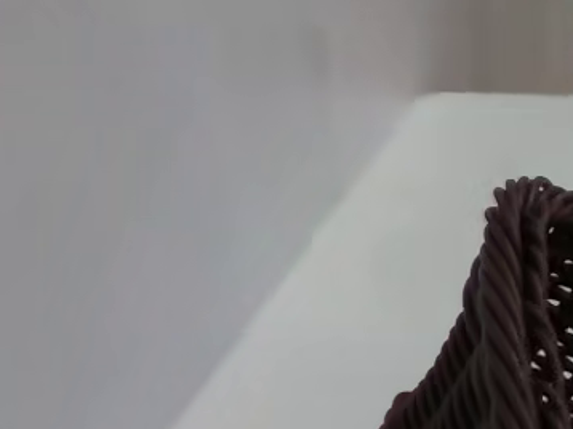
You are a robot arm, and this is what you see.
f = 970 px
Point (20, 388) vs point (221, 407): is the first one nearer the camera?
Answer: Yes.
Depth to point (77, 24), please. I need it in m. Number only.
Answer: 0.464
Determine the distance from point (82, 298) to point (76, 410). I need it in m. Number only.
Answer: 0.056
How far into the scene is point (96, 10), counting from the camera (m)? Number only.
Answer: 0.475
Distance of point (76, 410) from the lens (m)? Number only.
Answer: 0.489
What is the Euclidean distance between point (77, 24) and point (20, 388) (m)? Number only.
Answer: 0.171
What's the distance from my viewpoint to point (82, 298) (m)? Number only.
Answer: 0.485
